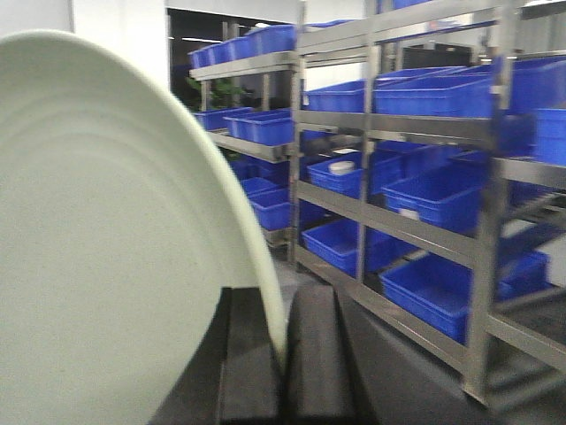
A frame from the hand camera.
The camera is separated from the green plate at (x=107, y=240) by 16.0 cm.
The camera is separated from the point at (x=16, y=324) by 17.5 cm.
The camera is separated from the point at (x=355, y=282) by 225.4 cm.
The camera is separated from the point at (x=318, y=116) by 238.1 cm.
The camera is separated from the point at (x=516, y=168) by 132.3 cm.
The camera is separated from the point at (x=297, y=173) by 267.5 cm.
